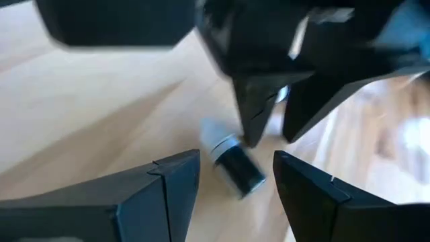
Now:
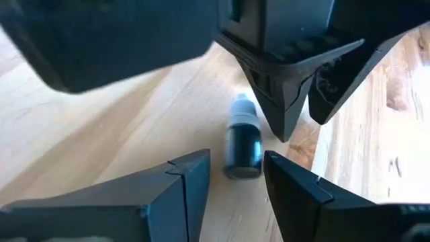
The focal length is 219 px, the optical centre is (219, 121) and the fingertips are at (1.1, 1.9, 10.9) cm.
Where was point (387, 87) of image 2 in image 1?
[378, 135]
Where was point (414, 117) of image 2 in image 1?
[400, 166]
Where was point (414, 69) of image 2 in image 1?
[405, 122]
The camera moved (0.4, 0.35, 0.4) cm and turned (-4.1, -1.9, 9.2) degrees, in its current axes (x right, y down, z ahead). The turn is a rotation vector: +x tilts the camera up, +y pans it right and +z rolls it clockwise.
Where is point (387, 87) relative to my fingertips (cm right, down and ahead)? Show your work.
Same point in image 1: (378, 135)
Lens distortion: small
Without the rotation = (378, 135) rotated by (4.1, 1.9, -9.2) degrees = (389, 93)
Shift in y = 93 - 87 = 6 px, too small to triangulate
Depth ≈ 17.0 cm
Right of the camera ≈ 13.3 cm
Down from the camera ≈ -2.6 cm
From the fingertips = (right, down, depth) - fingertips = (13.3, -2.6, 17.0) - (1.1, 1.9, 10.9) = (12.2, -4.5, 6.1) cm
Between the fingers? no
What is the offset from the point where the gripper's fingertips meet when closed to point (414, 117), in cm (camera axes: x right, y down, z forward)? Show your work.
Same point in image 1: (400, 166)
Lens distortion: small
Without the rotation = (400, 166) rotated by (4.1, 1.9, -9.2) degrees = (415, 120)
Shift in y = 120 - 117 = 3 px, too small to triangulate
Depth ≈ 15.6 cm
Right of the camera ≈ 14.2 cm
Down from the camera ≈ -0.2 cm
From the fingertips = (right, down, depth) - fingertips = (14.2, -0.2, 15.6) - (1.1, 1.9, 10.9) = (13.1, -2.1, 4.7) cm
Between the fingers? no
